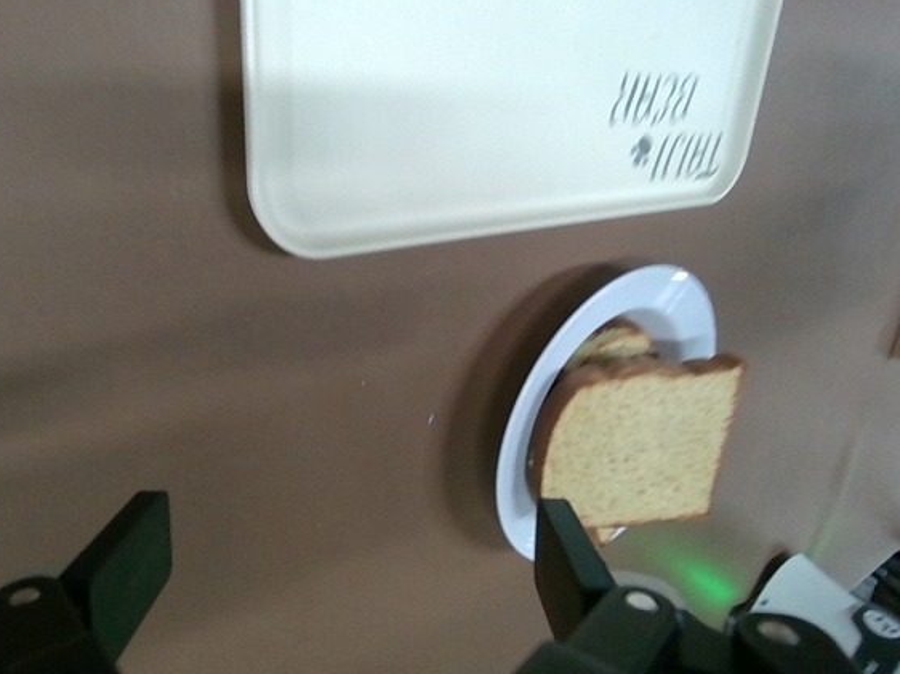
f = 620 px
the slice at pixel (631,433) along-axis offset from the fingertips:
20.9 cm.
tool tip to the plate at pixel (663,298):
31.6 cm.
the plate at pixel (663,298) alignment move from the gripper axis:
Right by 18.9 cm, up by 3.9 cm.
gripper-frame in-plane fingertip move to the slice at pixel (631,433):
Right by 15.5 cm, down by 3.9 cm.
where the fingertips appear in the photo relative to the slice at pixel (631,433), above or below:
Below.
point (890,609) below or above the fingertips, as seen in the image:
Below.
